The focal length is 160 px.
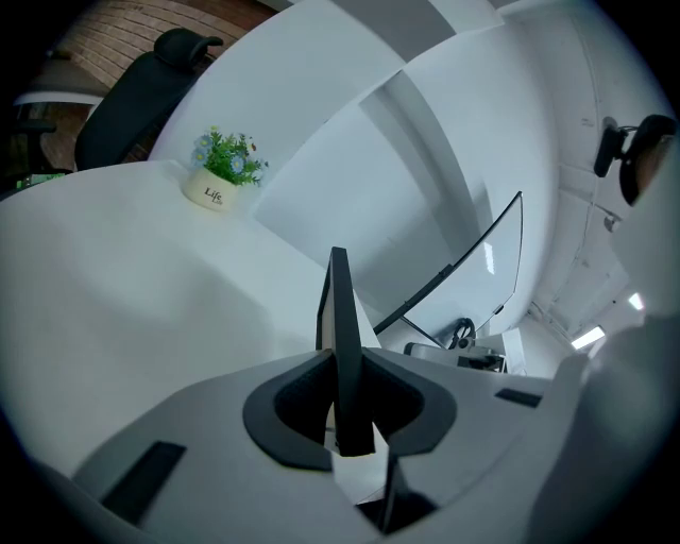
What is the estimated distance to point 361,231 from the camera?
755mm

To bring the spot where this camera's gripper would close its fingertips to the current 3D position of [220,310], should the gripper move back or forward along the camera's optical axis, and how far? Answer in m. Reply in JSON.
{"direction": "forward", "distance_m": 0.068}

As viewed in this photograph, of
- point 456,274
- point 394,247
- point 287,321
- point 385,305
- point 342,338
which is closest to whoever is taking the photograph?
point 342,338

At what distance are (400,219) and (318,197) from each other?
0.421 metres

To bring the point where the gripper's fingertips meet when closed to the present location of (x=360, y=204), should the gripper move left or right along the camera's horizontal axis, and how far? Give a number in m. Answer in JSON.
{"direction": "right", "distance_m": 0.078}

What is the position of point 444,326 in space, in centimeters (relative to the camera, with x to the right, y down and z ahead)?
(67.4, 36.1, 91.5)

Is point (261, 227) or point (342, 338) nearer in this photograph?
point (342, 338)

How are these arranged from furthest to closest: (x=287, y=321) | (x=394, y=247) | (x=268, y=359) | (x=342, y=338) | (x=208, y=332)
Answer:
(x=394, y=247) > (x=287, y=321) > (x=268, y=359) > (x=208, y=332) > (x=342, y=338)

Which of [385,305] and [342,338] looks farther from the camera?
[385,305]

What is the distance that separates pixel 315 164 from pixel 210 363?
2.190 feet

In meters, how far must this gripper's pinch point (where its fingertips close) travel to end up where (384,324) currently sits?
0.654

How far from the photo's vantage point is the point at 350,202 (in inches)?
26.34

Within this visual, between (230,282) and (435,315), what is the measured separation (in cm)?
91.4

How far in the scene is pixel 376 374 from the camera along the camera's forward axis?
8.2cm

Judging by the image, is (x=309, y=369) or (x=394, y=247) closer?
(x=309, y=369)

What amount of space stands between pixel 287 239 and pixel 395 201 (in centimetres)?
53.9

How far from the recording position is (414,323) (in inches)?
30.45

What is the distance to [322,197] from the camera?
62.8 centimetres

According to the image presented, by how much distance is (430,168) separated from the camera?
2.138ft

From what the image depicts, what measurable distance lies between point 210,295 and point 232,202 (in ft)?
0.897

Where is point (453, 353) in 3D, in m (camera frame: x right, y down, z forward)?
(0.132, 0.097, 0.155)

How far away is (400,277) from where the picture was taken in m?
0.976

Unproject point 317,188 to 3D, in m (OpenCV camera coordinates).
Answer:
(-0.099, -0.338, 0.604)

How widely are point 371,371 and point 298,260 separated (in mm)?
440

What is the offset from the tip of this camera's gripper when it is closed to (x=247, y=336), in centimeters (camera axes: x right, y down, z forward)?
(-13.1, 3.1, 7.3)

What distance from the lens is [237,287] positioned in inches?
9.01

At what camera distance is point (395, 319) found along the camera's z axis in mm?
691
